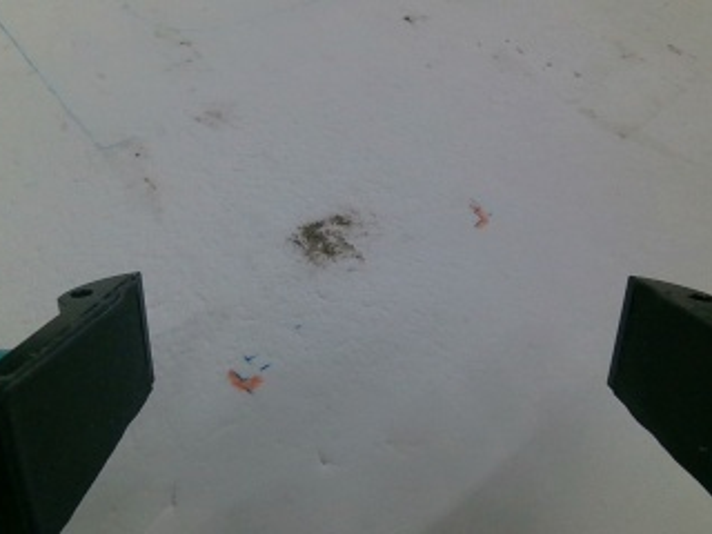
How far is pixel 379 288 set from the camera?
5.82 inches

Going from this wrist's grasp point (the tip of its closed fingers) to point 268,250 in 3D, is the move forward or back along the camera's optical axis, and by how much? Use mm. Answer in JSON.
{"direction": "forward", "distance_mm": 37}

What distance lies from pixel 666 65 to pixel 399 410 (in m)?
0.247

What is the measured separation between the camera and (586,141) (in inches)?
8.18

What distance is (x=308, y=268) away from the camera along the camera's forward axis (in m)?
0.148

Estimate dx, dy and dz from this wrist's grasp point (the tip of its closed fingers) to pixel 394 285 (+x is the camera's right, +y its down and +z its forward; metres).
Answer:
(0.007, -0.001, 0.037)

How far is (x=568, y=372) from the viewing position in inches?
5.52

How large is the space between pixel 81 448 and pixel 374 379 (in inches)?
3.04

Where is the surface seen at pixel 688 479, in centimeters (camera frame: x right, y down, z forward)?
(8.4, 5.4, 12.7)

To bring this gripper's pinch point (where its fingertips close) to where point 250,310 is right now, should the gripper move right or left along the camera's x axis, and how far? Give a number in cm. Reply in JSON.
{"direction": "left", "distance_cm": 3.5}

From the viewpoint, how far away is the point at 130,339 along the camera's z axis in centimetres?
8.3

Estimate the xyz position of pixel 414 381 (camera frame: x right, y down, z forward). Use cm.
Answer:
(1.6, 3.1, 13.1)

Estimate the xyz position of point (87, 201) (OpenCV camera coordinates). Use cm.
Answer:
(-8.7, -2.1, 15.1)

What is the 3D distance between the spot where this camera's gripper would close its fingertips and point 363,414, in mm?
33

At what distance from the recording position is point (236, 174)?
0.168m

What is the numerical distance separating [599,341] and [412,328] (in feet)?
0.188

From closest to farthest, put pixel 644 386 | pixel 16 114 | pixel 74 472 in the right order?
pixel 74 472 < pixel 644 386 < pixel 16 114

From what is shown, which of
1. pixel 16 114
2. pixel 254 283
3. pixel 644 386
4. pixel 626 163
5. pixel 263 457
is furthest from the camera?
pixel 626 163

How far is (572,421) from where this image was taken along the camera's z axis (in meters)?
0.131

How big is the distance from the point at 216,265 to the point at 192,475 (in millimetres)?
60

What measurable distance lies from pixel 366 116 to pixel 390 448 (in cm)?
13.2

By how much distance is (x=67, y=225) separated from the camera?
0.145 metres

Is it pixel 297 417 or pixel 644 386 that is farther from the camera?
pixel 297 417

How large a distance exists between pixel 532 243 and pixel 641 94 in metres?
0.128

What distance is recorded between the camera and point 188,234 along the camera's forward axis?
0.490 feet

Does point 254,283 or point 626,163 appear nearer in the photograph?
point 254,283
